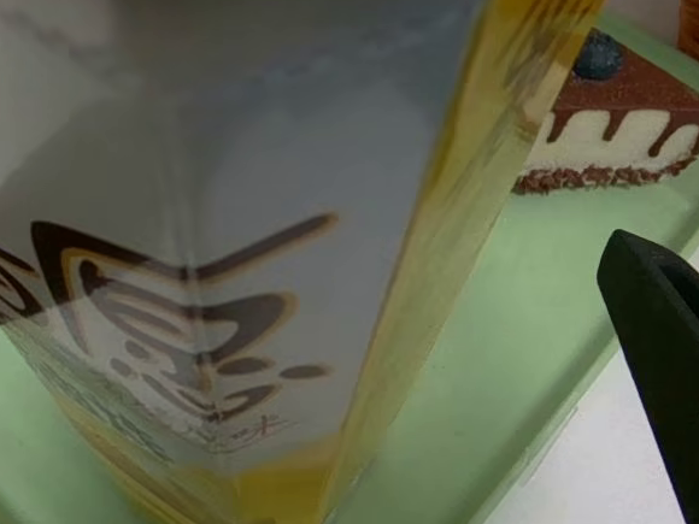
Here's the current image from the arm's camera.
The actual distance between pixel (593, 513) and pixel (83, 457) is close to 14.2 centimetres.
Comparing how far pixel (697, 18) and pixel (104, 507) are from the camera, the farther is pixel (697, 18).
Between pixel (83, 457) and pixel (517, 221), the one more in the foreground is pixel (83, 457).
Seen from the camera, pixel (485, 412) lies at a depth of 23.2 centimetres.
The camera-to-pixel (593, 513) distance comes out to 22.4 centimetres.
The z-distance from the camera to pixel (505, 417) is 23.2 centimetres.
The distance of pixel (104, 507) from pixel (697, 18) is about 24.8 centimetres.
